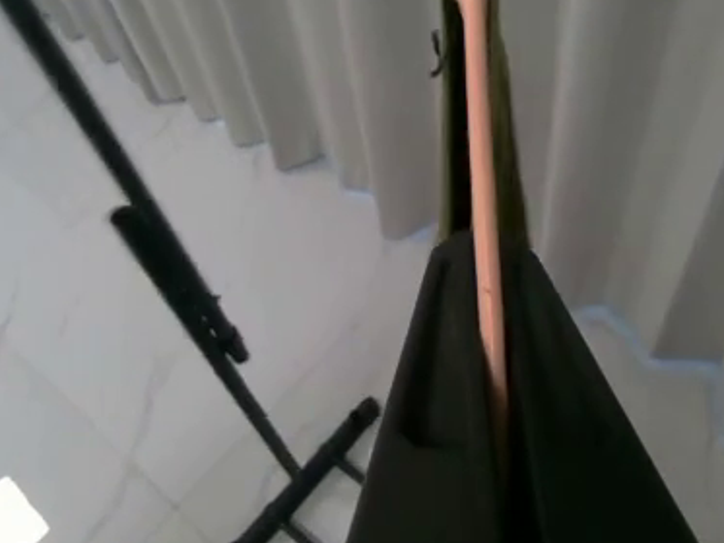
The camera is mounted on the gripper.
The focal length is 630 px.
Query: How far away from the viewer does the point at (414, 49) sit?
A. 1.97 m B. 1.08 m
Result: B. 1.08 m
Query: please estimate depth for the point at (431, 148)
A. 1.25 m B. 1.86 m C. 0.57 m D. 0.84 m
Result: A. 1.25 m
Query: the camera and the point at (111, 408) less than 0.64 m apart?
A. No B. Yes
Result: A. No
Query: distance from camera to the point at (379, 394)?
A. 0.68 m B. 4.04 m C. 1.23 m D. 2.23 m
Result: C. 1.23 m
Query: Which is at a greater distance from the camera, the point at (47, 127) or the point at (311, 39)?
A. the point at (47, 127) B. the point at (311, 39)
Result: A. the point at (47, 127)
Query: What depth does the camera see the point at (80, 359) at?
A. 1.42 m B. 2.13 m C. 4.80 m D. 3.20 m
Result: A. 1.42 m
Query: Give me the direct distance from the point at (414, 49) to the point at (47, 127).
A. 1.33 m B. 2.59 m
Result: A. 1.33 m
